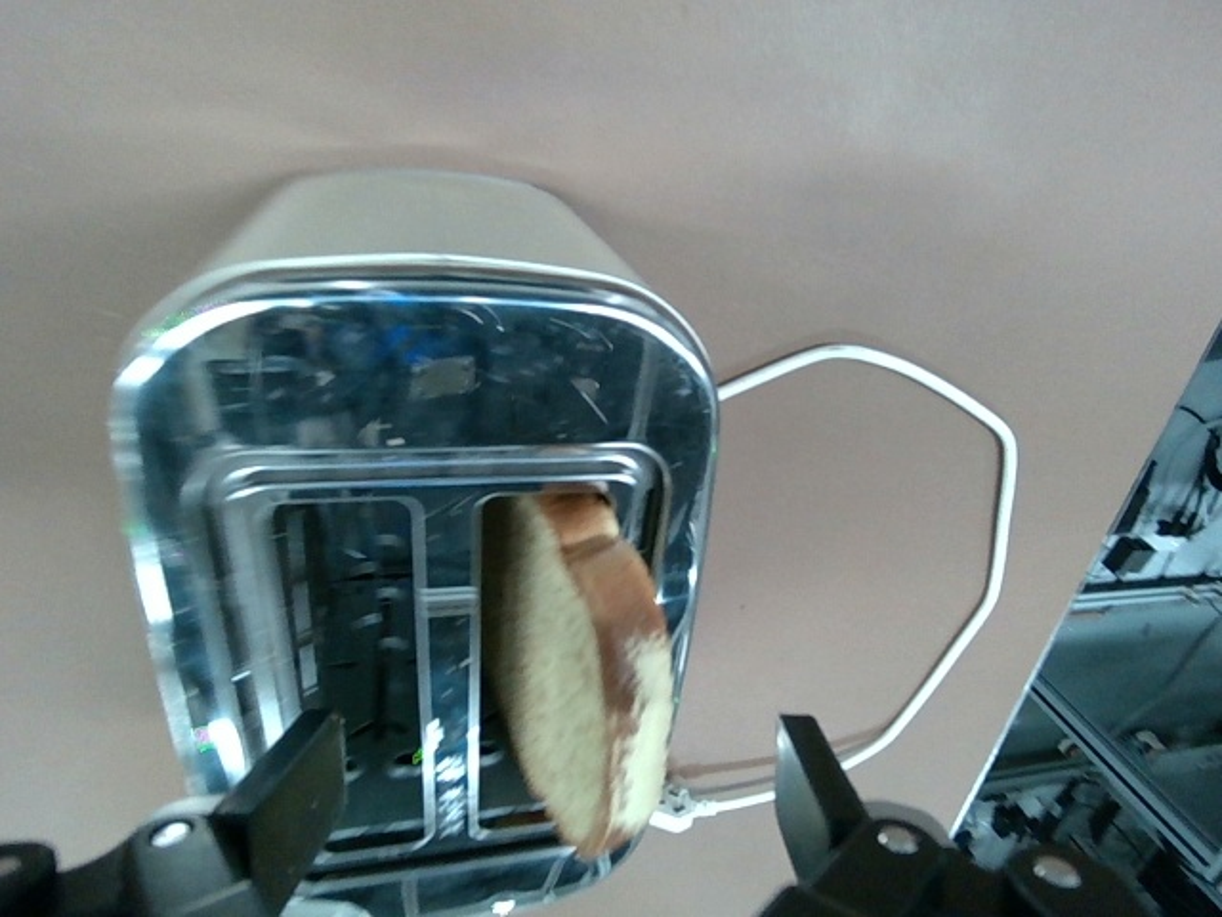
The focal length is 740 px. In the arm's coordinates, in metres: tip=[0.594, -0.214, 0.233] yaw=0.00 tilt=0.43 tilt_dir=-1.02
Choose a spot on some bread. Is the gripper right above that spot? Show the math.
Bread: at (573, 667)
Where the gripper would land: (538, 619)
Gap right in the image ≈ 0.006 m
Gap up in the image ≈ -0.005 m
Image right, in the arm's axes = (cos(yaw), sin(yaw)) = (cos(0.00), sin(0.00)) = (1.000, 0.000)
Image up, in the arm's axes = (-sin(yaw), cos(yaw)) = (0.000, 1.000)
Move = gap right × image right + gap up × image up = 0.006 × (1.000, 0.000) + (-0.005) × (0.000, 1.000) = (0.006, -0.005) m
Target = tip + move = (0.594, -0.214) + (0.006, -0.005) = (0.600, -0.219) m
Distance to move = √(0.006² + (-0.005)²) = 0.008 m
Lined up (within 0.02 m)? 0.008 < 0.02, so yes
